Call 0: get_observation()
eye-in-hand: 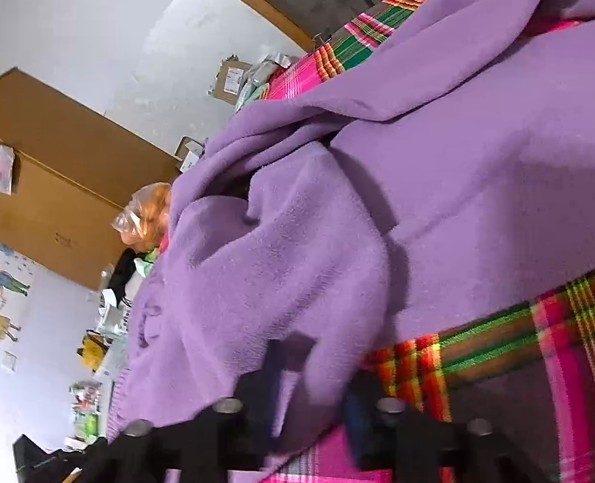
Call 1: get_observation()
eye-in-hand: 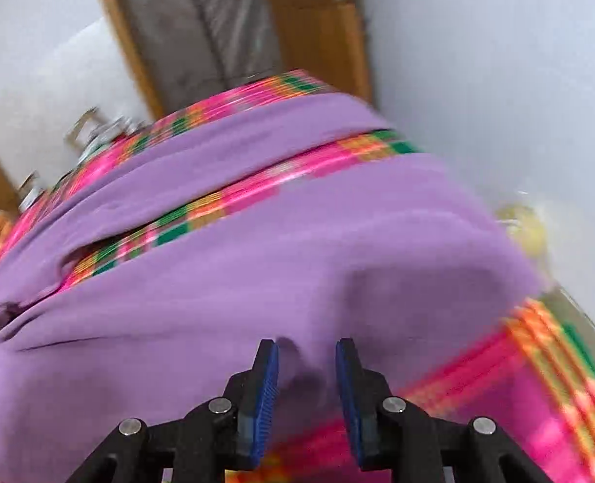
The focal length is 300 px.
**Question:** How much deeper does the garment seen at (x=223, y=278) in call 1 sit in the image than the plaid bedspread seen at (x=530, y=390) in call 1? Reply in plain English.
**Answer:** The depth of the garment seen at (x=223, y=278) in call 1 minus the depth of the plaid bedspread seen at (x=530, y=390) in call 1 comes out to 76 millimetres.

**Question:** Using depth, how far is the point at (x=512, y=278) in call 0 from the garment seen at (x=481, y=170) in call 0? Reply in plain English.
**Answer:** The distance separating the point at (x=512, y=278) in call 0 and the garment seen at (x=481, y=170) in call 0 is roughly 48 millimetres.

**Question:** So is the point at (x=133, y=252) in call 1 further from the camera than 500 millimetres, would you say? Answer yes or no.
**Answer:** No.

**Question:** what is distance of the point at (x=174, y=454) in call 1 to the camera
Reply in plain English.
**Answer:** Seen from the camera, the point at (x=174, y=454) in call 1 lies at a depth of 60 millimetres.

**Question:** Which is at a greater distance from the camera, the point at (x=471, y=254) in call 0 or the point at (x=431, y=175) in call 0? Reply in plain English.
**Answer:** For the point at (x=471, y=254) in call 0 versus the point at (x=431, y=175) in call 0, the deeper object is the point at (x=431, y=175) in call 0.

